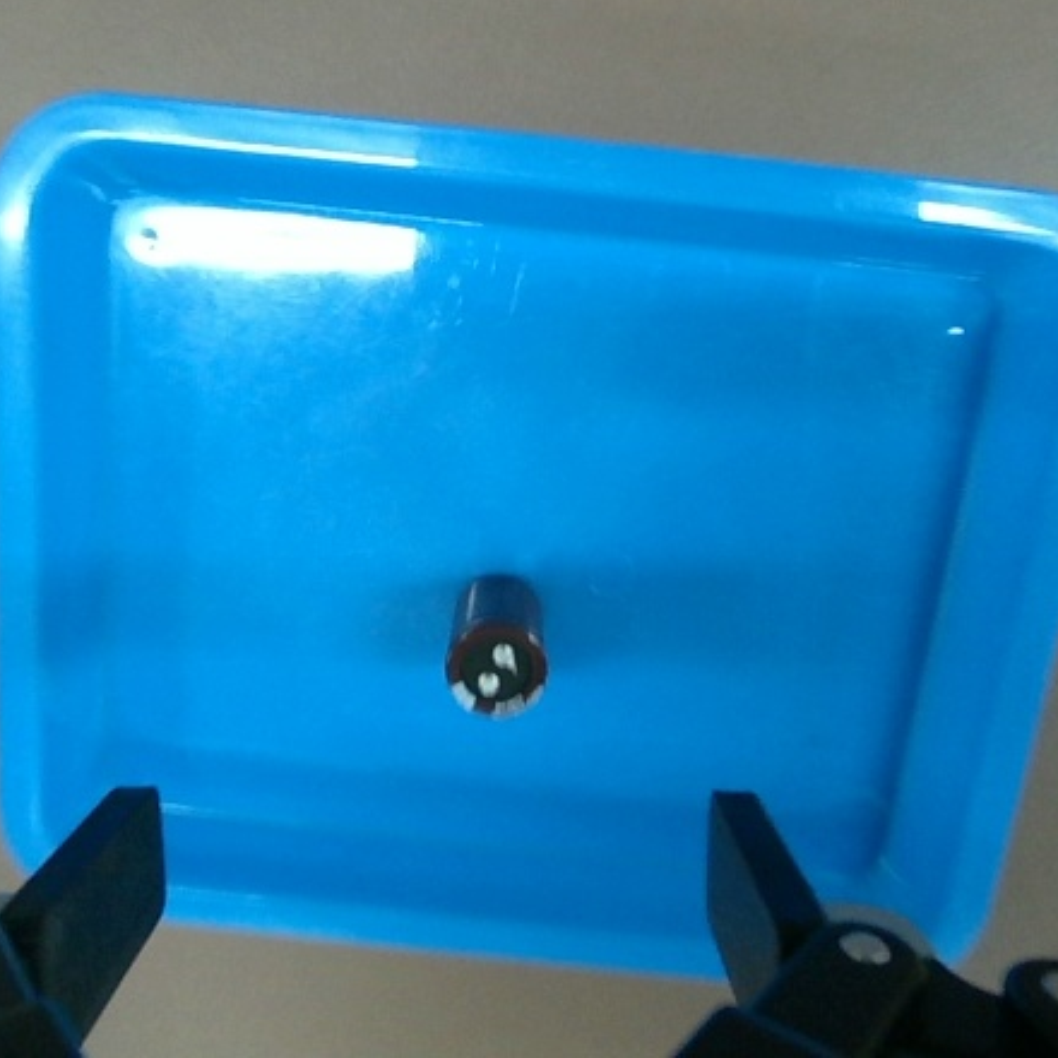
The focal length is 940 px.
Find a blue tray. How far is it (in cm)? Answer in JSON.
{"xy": [328, 371], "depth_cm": 30.0}
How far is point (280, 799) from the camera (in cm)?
33.6
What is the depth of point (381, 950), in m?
0.351
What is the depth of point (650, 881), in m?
0.334
